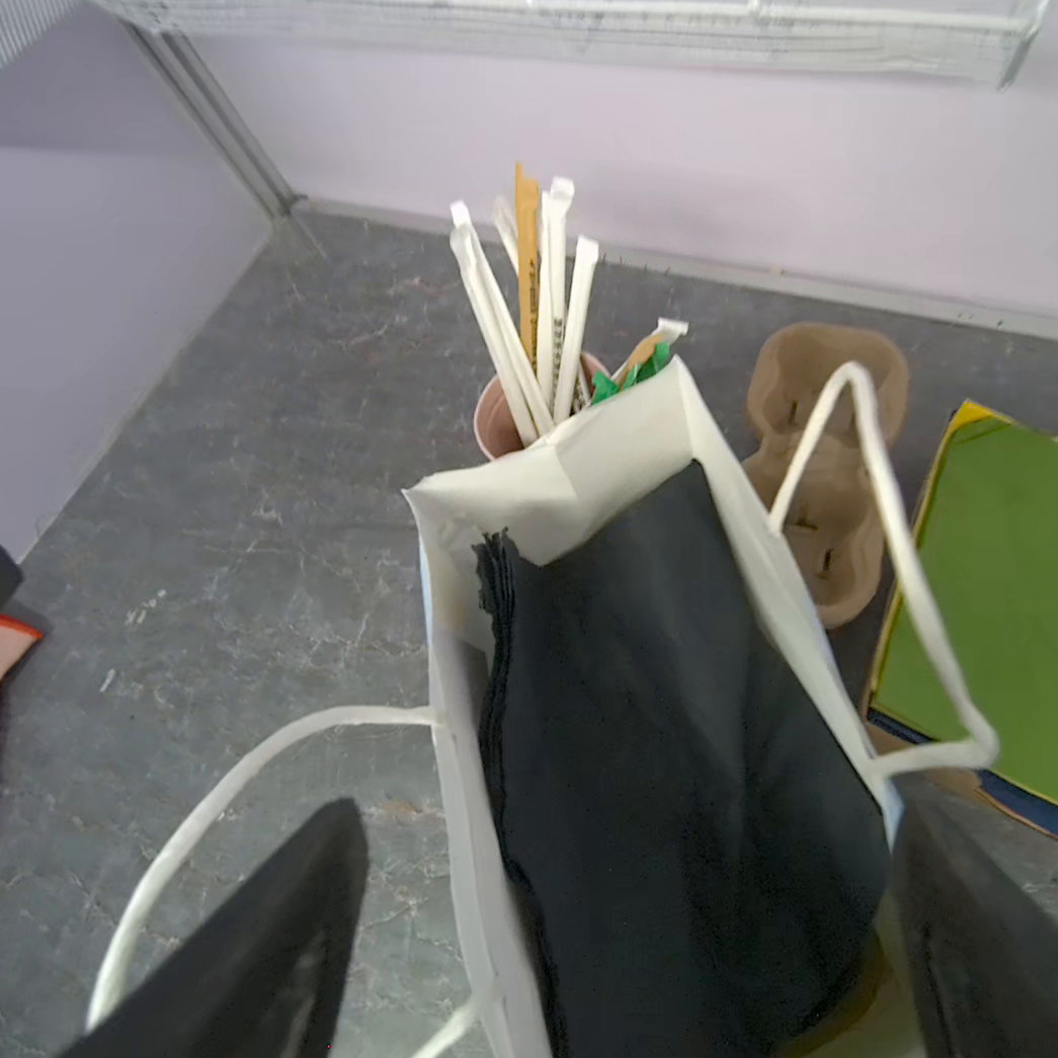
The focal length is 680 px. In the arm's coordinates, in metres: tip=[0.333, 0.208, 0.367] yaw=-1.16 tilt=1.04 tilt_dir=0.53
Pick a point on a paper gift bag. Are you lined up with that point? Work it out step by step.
Paper gift bag: at (622, 456)
Where the gripper would land if lowered vertically: (740, 891)
Offset right in the picture ≈ -0.021 m
Offset up in the picture ≈ 0.132 m
Picture right, in the arm's axes = (cos(yaw), sin(yaw)) = (cos(-1.16), sin(-1.16)) = (0.399, -0.917)
Picture up, in the arm's axes = (-sin(yaw), cos(yaw)) = (0.917, 0.399)
Move = offset right · picture right + offset up · picture up = -0.021 · (0.399, -0.917) + 0.132 · (0.917, 0.399) = (0.113, 0.072) m
New position = tip + move = (0.333, 0.208) + (0.113, 0.072) = (0.446, 0.280) m
Length of the move = √(0.113² + 0.072²) = 0.134 m
Lined up (within 0.02 m)? 0.134 ≥ 0.02, so no
